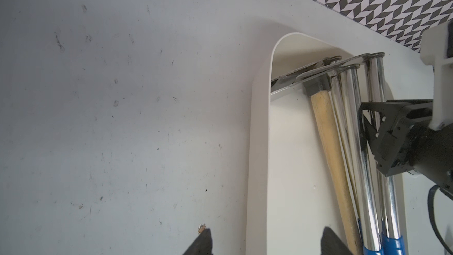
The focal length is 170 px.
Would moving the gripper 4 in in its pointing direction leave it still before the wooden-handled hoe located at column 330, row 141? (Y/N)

Y

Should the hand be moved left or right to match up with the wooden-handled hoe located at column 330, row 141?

right

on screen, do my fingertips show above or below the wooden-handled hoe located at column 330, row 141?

below

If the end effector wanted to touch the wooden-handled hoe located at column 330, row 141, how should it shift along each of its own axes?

5.1 in right, 2.3 in down, 7.1 in forward

